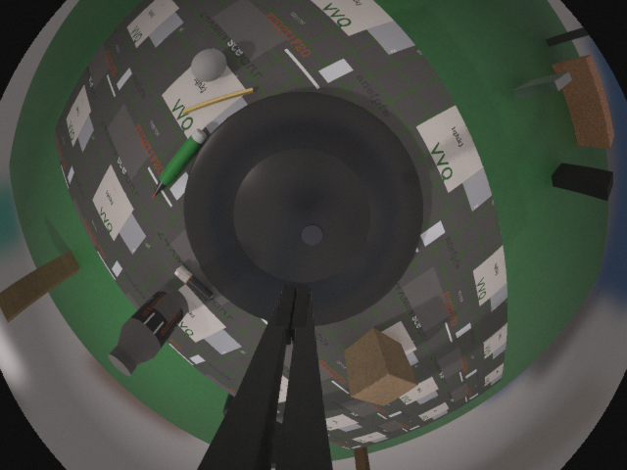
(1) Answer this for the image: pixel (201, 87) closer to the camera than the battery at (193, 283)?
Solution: Yes.
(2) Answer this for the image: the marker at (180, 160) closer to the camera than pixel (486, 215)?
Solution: Yes.
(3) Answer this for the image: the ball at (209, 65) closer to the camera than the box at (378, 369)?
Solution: Yes.
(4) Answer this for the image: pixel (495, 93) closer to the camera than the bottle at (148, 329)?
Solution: No.
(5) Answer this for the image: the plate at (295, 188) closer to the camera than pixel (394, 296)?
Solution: Yes.
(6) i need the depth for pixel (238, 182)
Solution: 18.2 cm.
